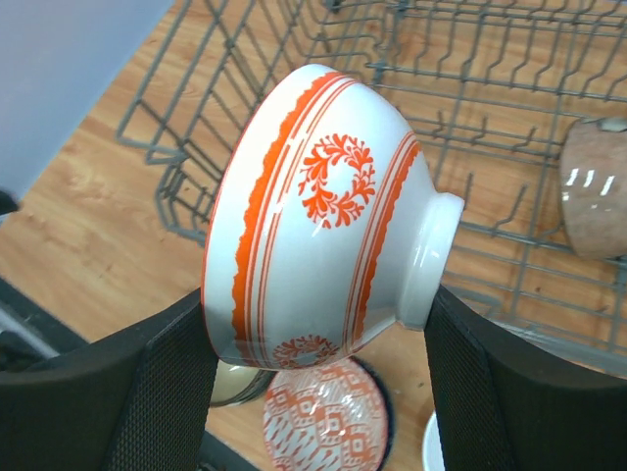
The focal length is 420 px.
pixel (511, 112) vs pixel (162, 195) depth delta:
9 centimeters
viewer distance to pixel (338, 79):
12 centimeters
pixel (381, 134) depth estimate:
12 centimeters
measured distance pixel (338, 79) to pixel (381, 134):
2 centimeters
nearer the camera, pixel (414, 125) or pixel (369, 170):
pixel (369, 170)
